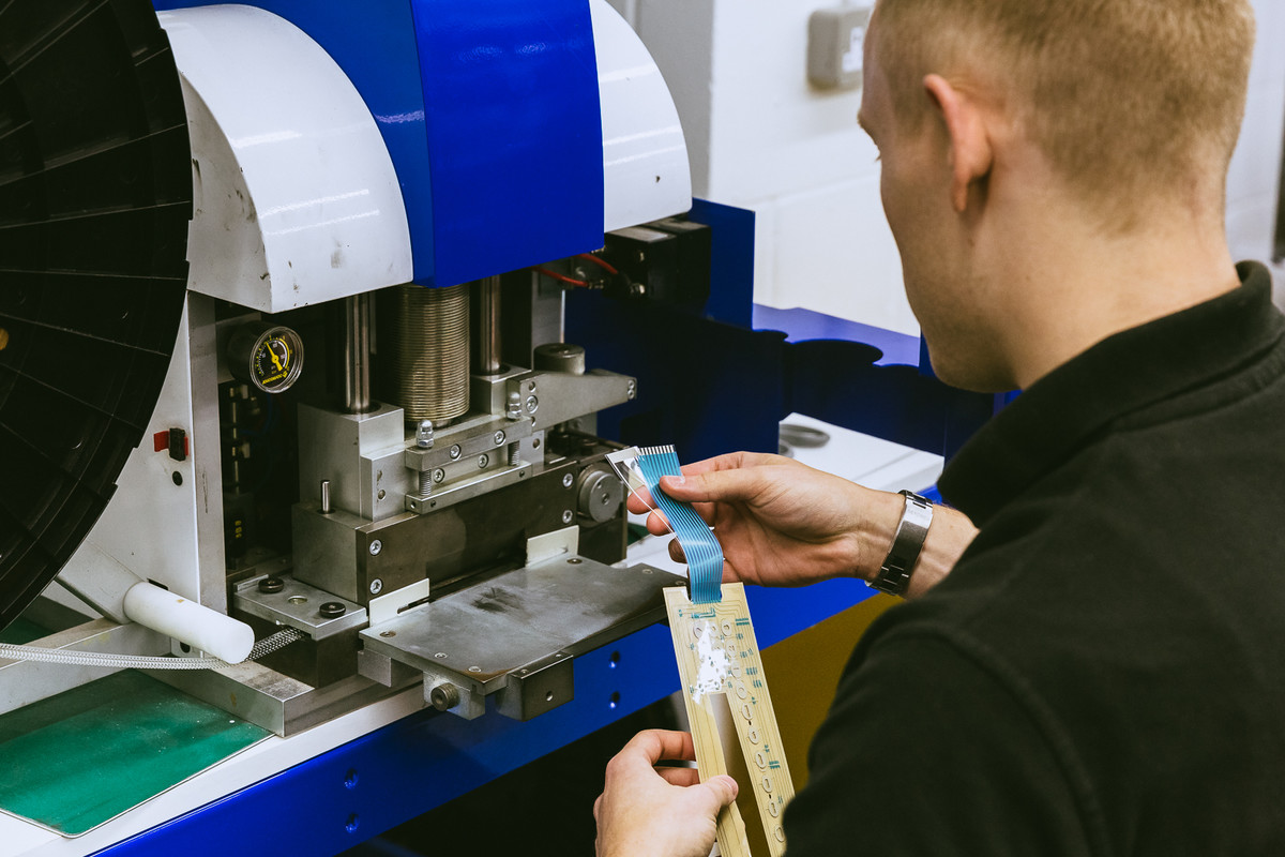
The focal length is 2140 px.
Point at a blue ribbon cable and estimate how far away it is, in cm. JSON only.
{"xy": [685, 526], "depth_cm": 131.0}
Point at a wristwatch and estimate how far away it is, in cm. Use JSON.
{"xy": [905, 545], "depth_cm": 137.5}
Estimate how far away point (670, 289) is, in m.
1.487
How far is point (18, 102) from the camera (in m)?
1.052
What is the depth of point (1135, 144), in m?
0.937
